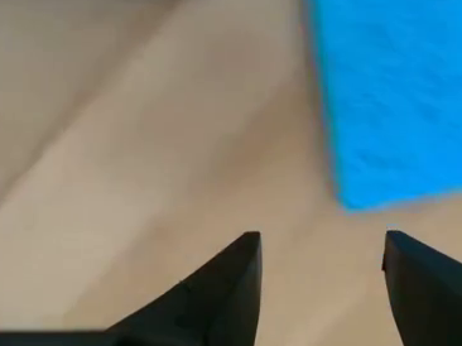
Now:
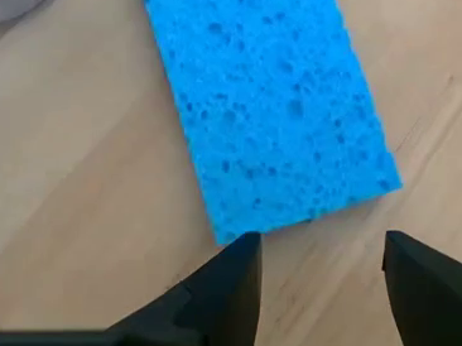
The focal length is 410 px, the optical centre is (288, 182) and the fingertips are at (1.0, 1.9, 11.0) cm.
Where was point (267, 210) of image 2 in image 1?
[386, 192]
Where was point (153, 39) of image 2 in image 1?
[314, 26]
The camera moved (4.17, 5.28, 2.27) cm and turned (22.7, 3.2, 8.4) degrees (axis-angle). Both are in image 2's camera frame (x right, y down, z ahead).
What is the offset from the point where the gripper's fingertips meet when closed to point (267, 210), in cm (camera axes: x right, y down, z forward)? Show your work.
Same point in image 1: (386, 192)
Lens distortion: small
With the camera's turn undone = (386, 192) rotated by (-22.7, -3.2, -8.4) degrees = (382, 349)
Disparity in y = 349 - 210 = 139 px
Pixels from centre = 349 - 182 = 167 px
Depth = (focal length · move down - pixels from centre · move ahead) / disparity = (410 · 5.28 - 167 · 2.27) / 139 = (2164.8 - 379.09) / 139 = 1785.71 / 139 = 12.8 cm
Right of the camera = (x - centre x) · depth / focal length = (267 - 288) · 12.8 / 410 = -0.7 cm
Down from the camera = (y - centre y) · depth / focal length = (210 - 182) · 12.8 / 410 = 0.9 cm
From the fingertips = (right, down, depth) - fingertips = (-0.7, 0.9, 12.8) - (1.0, 1.9, 11.0) = (-1.7, -1.0, 1.8) cm
Is that point where the fingertips would close? no
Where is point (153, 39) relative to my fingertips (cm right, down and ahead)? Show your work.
Same point in image 1: (314, 26)
Lens distortion: small
With the camera's turn undone = (314, 26) rotated by (-22.7, -3.2, -8.4) degrees = (280, 195)
Disparity in y = 195 - 39 = 156 px
Pixels from centre = 195 - 182 = 13 px
Depth = (focal length · move down - pixels from centre · move ahead) / disparity = (410 · 5.28 - 13 · 2.27) / 156 = (2164.8 - 29.51) / 156 = 2135.29 / 156 = 13.7 cm
Right of the camera = (x - centre x) · depth / focal length = (153 - 288) · 13.7 / 410 = -4.5 cm
Down from the camera = (y - centre y) · depth / focal length = (39 - 182) · 13.7 / 410 = -4.8 cm
From the fingertips = (right, down, depth) - fingertips = (-4.5, -4.8, 13.7) - (1.0, 1.9, 11.0) = (-5.5, -6.7, 2.7) cm
Is that point where the fingertips would close? no
